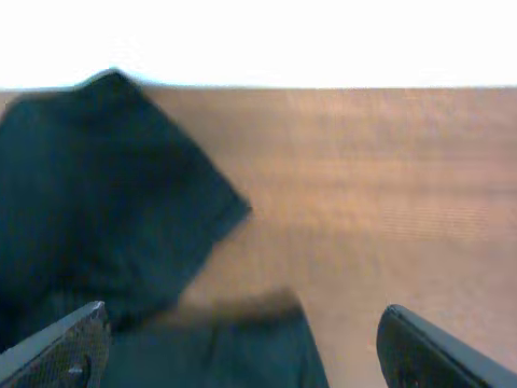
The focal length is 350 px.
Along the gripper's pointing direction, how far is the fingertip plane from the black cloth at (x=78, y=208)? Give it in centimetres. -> about 22.5 cm
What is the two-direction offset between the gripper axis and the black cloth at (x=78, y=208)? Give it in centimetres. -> 16.1 cm to the left, 8.2 cm down
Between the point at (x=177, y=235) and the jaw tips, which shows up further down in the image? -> the jaw tips
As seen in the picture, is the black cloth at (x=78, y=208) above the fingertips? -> yes
